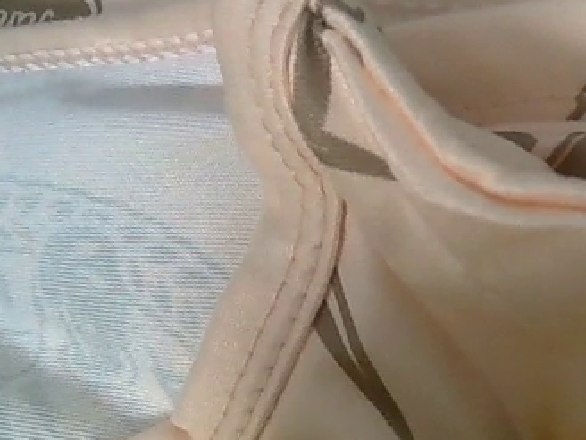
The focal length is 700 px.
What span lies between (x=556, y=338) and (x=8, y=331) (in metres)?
0.083

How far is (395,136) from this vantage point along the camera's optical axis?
0.074 m

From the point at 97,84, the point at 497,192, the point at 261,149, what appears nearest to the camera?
the point at 497,192

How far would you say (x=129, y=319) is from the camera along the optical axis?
4.08 inches

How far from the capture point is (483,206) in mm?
69

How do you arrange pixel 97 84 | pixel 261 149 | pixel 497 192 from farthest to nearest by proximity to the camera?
pixel 97 84, pixel 261 149, pixel 497 192

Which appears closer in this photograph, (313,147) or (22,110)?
(313,147)

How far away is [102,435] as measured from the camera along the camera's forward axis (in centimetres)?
10.3

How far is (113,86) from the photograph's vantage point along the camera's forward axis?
0.110m

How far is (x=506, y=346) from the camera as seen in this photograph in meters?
0.077

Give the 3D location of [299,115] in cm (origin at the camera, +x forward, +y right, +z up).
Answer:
(8.1, 0.1, 1.2)

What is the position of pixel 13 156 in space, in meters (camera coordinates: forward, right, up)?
(0.115, -0.043, 0.010)

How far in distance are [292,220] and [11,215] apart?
0.165ft

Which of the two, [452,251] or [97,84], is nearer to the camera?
[452,251]

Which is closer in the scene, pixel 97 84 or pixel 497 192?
pixel 497 192

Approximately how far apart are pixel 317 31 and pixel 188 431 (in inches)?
2.13

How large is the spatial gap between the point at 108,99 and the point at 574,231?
0.073 m

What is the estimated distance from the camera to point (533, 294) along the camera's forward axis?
0.234 feet

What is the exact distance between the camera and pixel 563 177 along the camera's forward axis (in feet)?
0.218

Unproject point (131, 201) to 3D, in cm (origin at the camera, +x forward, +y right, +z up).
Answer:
(10.5, -2.3, 0.3)

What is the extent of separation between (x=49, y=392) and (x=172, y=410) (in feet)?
0.070

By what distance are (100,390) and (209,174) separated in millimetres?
35

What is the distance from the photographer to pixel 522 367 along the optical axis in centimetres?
7.8
